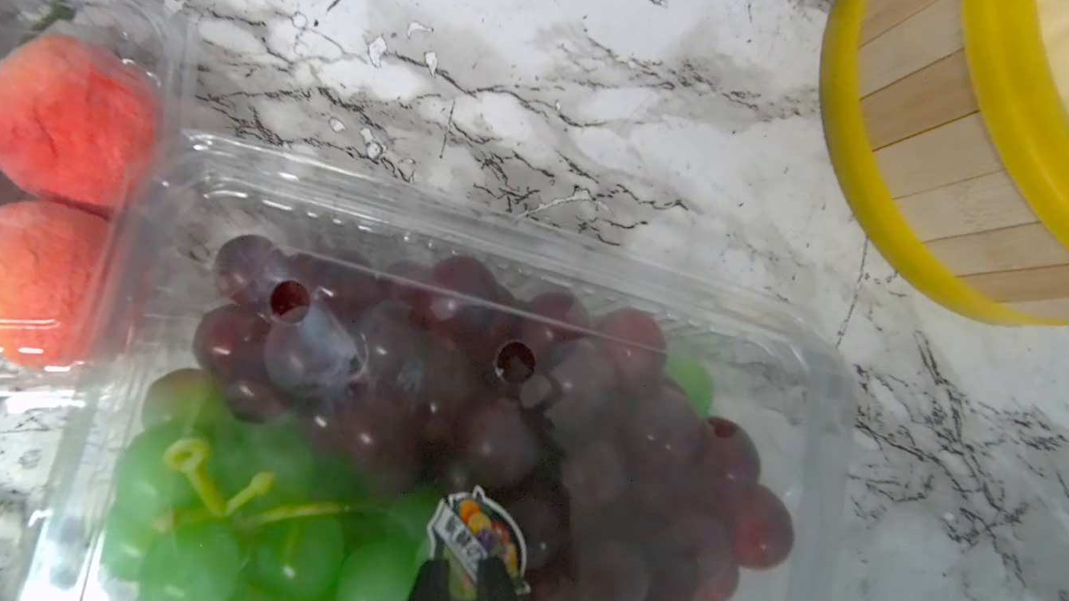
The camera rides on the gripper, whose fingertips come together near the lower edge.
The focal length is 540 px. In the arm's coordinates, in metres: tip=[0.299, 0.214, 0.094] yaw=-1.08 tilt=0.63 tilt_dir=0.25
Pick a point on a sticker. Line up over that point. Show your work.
Sticker: pixel (479, 531)
Spot straight below the gripper: (461, 577)
Offset right in the image ≈ 0.003 m
Offset up in the image ≈ 0.008 m
Image right, in the arm's axes = (cos(yaw), sin(yaw)) = (cos(-1.08), sin(-1.08)) = (0.471, -0.882)
Image up, in the arm's axes = (-sin(yaw), cos(yaw)) = (0.882, 0.471)
Move = offset right · image right + offset up · image up = 0.003 · (0.471, -0.882) + 0.008 · (0.882, 0.471) = (0.008, 0.001) m
Goal = tip + move = (0.299, 0.214) + (0.008, 0.001) = (0.307, 0.215) m
Distance to move = √(0.008² + 0.001²) = 0.008 m
Lined up to begin with (within 0.02 m)? 0.008 < 0.02, so yes
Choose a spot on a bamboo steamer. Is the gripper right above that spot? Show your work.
Bamboo steamer: pixel (925, 158)
Spot straight below the gripper: (461, 577)
Offset right in the image ≈ 0.165 m
Offset up in the image ≈ 0.106 m
Image right, in the arm's axes = (cos(yaw), sin(yaw)) = (cos(-1.08), sin(-1.08)) = (0.471, -0.882)
Image up, in the arm's axes = (-sin(yaw), cos(yaw)) = (0.882, 0.471)
Move = offset right · image right + offset up · image up = 0.165 · (0.471, -0.882) + 0.106 · (0.882, 0.471) = (0.171, -0.096) m
Goal = tip + move = (0.299, 0.214) + (0.171, -0.096) = (0.470, 0.118) m
Distance to move = √(0.171² + (-0.096)²) = 0.196 m
Lined up (within 0.02 m)? 0.196 ≥ 0.02, so no
